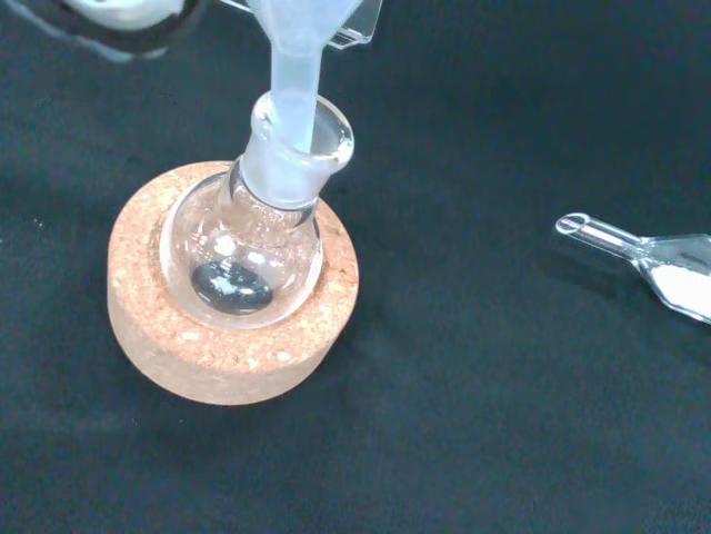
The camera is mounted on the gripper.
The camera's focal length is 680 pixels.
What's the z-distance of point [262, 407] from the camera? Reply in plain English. Around 8.8 inches.
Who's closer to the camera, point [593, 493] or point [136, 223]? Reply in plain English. Looks like point [136, 223].
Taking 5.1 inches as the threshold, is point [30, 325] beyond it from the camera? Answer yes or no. Yes.
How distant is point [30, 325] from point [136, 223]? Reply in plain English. Just about 1.8 inches.
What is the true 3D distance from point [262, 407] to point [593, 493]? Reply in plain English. They're about 4.9 inches apart.
